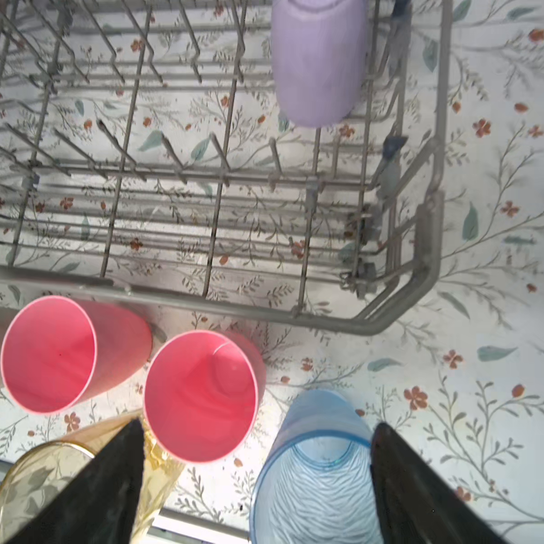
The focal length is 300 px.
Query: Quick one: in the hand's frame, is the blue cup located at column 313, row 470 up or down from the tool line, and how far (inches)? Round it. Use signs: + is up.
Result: -7
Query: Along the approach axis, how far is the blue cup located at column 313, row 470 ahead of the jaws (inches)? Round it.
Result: 4
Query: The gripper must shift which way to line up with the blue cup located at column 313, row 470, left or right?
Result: right
